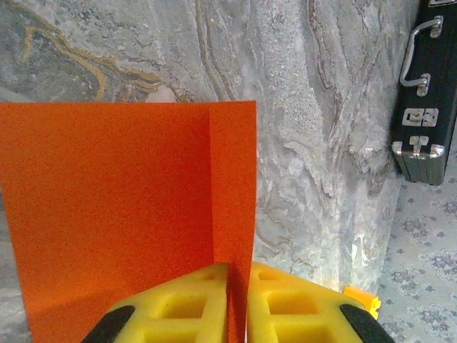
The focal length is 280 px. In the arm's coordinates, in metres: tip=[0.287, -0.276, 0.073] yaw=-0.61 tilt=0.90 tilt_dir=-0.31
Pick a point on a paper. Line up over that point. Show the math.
Paper: at (121, 214)
Where the gripper would land: (148, 234)
Error right in the picture: about -0.010 m
Error up in the picture: about 0.013 m
Picture right, in the arm's axes = (cos(yaw), sin(yaw)) = (cos(-0.61), sin(-0.61)) = (0.820, -0.573)
Picture up, in the arm's axes = (-sin(yaw), cos(yaw)) = (0.573, 0.820)
Move = error right * picture right + error up * picture up = -0.010 * (0.820, -0.573) + 0.013 * (0.573, 0.820) = (-0.001, 0.016) m
Target = tip + move = (0.287, -0.276) + (-0.001, 0.016) = (0.286, -0.260) m
Length of the move = sqrt((-0.001)^2 + 0.016^2) = 0.016 m
Already lined up (within 0.02 m)? 0.016 < 0.02, so yes
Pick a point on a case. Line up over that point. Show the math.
Case: at (425, 93)
Where the gripper would land: (148, 234)
Error right in the picture: about 0.434 m
Error up in the picture: about 0.078 m
Picture right, in the arm's axes = (cos(yaw), sin(yaw)) = (cos(-0.61), sin(-0.61)) = (0.820, -0.573)
Picture up, in the arm's axes = (-sin(yaw), cos(yaw)) = (0.573, 0.820)
Move = error right * picture right + error up * picture up = 0.434 * (0.820, -0.573) + 0.078 * (0.573, 0.820) = (0.401, -0.185) m
Target = tip + move = (0.287, -0.276) + (0.401, -0.185) = (0.688, -0.461) m
Length of the move = sqrt(0.401^2 + (-0.185)^2) = 0.442 m
Already lined up (within 0.02 m)? 0.442 >= 0.02, so no
